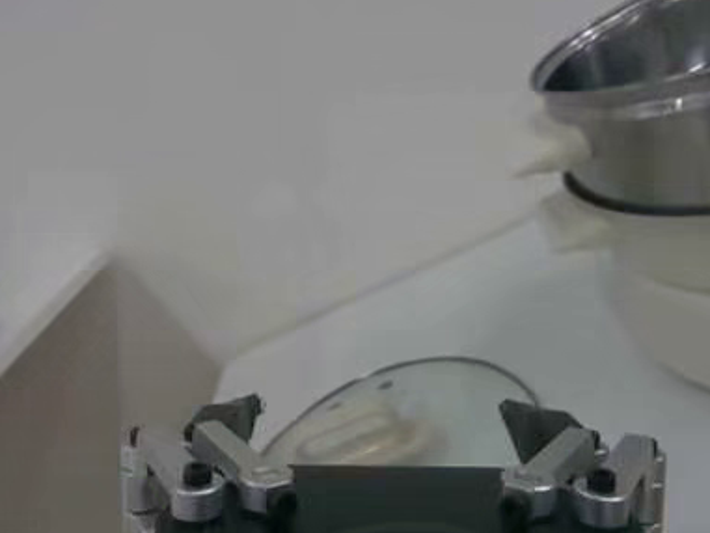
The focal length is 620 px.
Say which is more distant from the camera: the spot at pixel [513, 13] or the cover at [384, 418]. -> The spot at pixel [513, 13]
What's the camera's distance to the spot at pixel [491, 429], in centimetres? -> Approx. 47.7 cm
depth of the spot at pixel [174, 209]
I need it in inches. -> Approx. 29.6 in
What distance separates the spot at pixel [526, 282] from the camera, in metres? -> Approx. 0.634 m
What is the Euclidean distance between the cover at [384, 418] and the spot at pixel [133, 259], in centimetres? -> Approx. 42.9 cm
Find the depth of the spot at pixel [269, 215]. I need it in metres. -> Approx. 0.755 m
